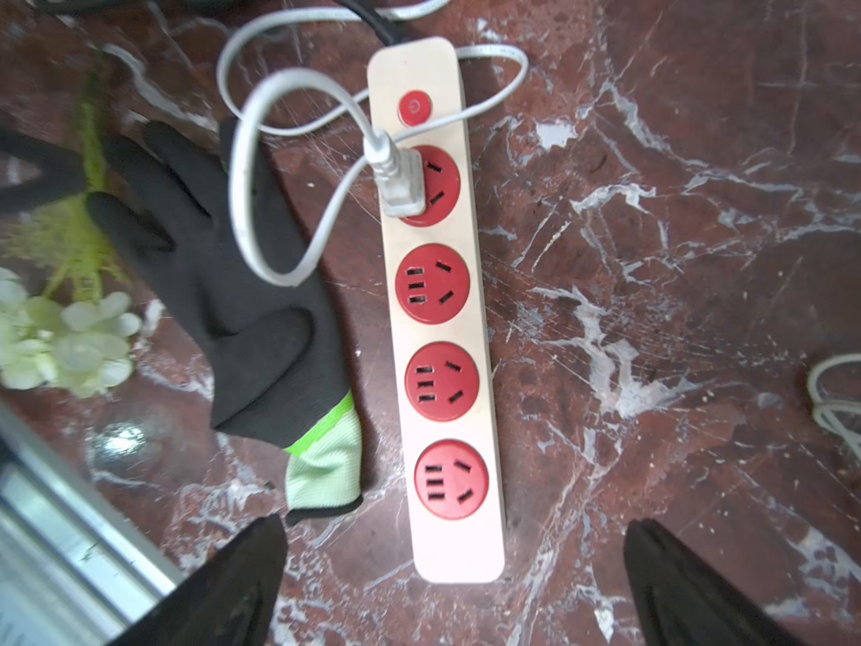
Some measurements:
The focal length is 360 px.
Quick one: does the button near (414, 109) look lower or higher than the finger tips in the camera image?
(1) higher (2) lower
1

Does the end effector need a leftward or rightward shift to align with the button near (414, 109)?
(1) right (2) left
2

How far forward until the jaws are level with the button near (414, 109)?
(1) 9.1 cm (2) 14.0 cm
2

